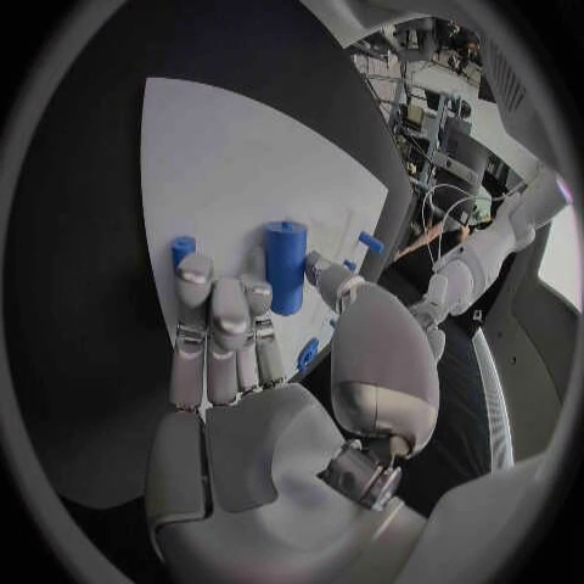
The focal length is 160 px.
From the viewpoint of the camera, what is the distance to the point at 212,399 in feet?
0.257

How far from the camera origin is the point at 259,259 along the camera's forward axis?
0.131 meters

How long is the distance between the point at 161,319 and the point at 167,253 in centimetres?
4.6

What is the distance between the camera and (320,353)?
0.507 meters

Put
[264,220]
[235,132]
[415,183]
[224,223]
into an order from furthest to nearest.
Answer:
1. [415,183]
2. [264,220]
3. [224,223]
4. [235,132]

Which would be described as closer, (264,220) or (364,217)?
(264,220)

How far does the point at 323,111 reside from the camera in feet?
0.357

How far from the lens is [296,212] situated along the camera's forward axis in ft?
0.477

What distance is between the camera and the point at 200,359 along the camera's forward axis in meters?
0.080

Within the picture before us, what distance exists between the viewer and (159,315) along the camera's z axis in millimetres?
101

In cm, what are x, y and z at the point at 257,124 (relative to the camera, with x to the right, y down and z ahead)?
(-2.0, -8.6, 8.4)

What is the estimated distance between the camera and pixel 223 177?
8.8 cm

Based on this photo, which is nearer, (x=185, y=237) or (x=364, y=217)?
(x=185, y=237)

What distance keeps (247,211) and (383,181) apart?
285 millimetres

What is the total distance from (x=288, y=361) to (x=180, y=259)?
0.908ft

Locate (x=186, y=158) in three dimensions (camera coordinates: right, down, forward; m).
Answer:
(-0.056, -0.058, 0.069)

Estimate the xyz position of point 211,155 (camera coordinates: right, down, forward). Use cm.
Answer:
(-4.5, -6.3, 7.7)

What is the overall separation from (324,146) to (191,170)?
0.116 m

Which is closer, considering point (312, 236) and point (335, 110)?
point (335, 110)

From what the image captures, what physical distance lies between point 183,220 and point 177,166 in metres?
0.027

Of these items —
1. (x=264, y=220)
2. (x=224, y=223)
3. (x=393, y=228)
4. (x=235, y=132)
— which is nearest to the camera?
(x=235, y=132)

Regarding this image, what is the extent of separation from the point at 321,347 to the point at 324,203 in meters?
0.361

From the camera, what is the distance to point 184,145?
6.4 cm
